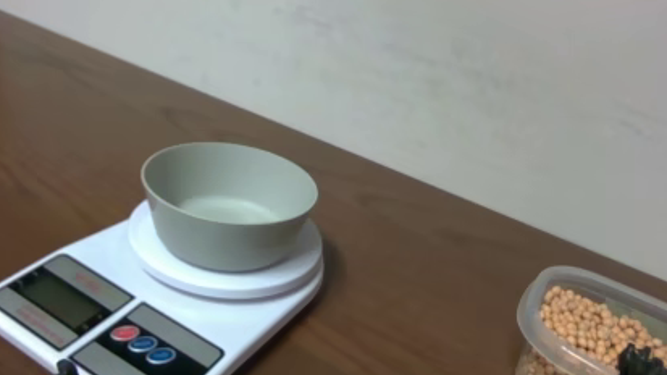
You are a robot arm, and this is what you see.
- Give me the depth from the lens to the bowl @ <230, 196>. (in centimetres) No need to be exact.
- It's 42 cm away.
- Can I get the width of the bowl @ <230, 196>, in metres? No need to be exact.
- Somewhere near 0.11 m.
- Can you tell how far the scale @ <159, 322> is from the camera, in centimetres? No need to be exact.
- It's about 32 cm away.
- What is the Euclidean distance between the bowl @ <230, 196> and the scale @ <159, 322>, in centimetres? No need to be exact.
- The distance is about 13 cm.
